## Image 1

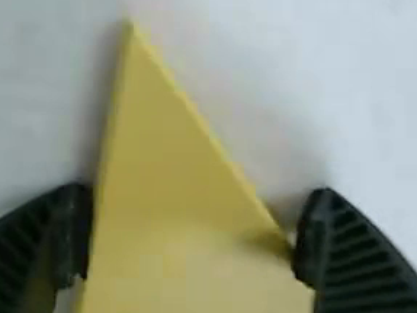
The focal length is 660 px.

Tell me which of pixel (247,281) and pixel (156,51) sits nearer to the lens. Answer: Pixel (156,51).
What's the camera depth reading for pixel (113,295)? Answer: 128 mm.
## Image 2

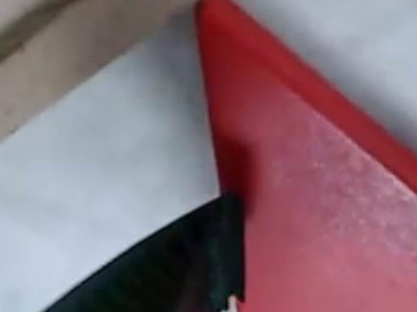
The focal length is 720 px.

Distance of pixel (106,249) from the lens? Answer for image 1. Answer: 123 mm.
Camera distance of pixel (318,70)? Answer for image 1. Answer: 118 mm.
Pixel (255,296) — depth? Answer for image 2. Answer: 142 mm.
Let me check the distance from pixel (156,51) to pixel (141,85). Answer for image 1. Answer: 6 mm.
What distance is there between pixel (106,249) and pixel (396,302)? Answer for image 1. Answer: 50 mm.
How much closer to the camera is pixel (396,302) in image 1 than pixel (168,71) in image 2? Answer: 32 mm.
